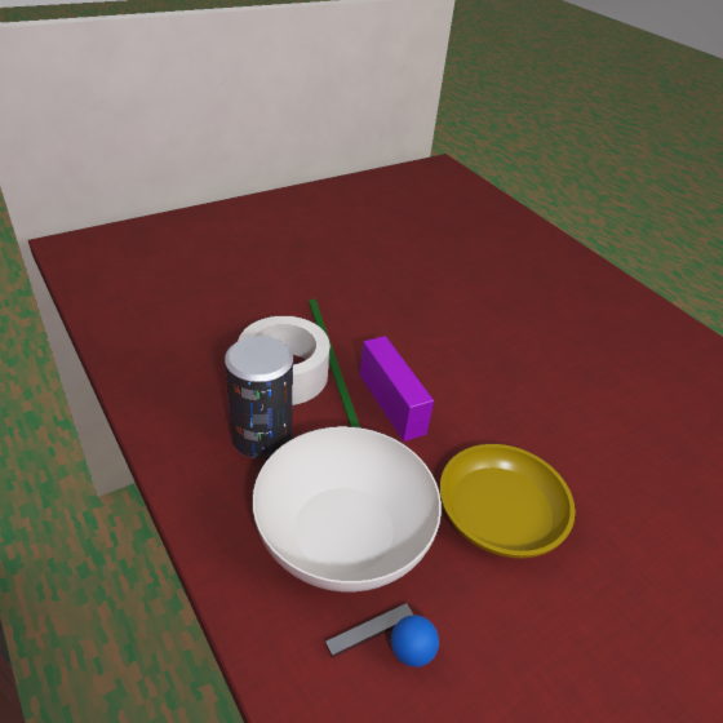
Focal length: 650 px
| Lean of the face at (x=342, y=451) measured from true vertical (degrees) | 35 |
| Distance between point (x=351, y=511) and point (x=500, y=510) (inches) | 6.0 |
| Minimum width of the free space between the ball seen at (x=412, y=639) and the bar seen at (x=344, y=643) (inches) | 0.3 |
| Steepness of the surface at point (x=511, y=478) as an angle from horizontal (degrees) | 1 |
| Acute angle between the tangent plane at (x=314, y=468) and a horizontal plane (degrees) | 42 |
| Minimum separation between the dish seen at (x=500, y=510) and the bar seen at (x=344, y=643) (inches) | 3.4 |
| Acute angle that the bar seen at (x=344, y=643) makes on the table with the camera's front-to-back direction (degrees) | 58 |
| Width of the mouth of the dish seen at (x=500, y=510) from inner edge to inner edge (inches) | 5.0 |
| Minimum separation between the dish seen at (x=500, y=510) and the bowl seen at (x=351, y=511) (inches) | 0.7 |
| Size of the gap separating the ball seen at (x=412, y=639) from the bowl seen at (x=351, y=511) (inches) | 1.2 |
